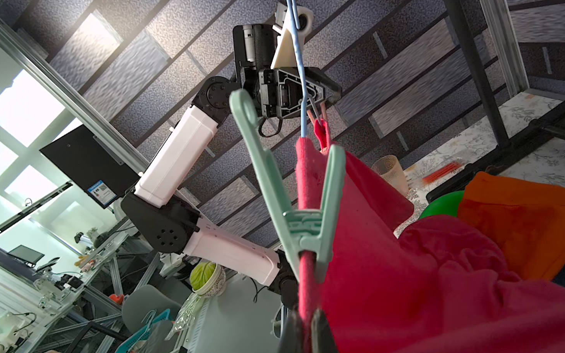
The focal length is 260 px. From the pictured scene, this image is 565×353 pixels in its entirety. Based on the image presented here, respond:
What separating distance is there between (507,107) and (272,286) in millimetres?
752

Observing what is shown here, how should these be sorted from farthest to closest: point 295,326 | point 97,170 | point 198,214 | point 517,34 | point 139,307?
1. point 139,307
2. point 97,170
3. point 517,34
4. point 198,214
5. point 295,326

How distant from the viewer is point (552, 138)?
507 mm

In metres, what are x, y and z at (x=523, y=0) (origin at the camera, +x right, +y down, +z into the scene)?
(0.562, -0.383, 0.559)

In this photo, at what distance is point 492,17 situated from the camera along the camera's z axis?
2.084 ft

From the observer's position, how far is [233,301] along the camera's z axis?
34.56 inches

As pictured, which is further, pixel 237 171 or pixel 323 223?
pixel 237 171

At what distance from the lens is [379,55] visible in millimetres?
689

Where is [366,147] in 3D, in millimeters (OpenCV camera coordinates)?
(267, -85, 800)

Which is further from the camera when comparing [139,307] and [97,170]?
[139,307]

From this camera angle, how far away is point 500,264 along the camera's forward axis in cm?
30.1

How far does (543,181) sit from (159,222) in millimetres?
716

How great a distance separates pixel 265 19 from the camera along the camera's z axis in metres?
0.650

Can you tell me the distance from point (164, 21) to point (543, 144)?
0.901m

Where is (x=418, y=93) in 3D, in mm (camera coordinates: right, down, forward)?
(399, -226, 730)

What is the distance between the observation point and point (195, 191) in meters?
0.865

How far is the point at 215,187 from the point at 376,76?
1.909 feet

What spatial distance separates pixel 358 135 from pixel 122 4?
676 millimetres

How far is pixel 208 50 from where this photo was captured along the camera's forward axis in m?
0.681

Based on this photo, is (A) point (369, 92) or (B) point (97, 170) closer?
(A) point (369, 92)

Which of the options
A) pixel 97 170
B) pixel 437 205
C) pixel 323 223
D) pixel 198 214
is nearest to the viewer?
pixel 323 223

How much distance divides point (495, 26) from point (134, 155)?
3.440 ft

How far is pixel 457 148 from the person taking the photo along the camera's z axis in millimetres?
672
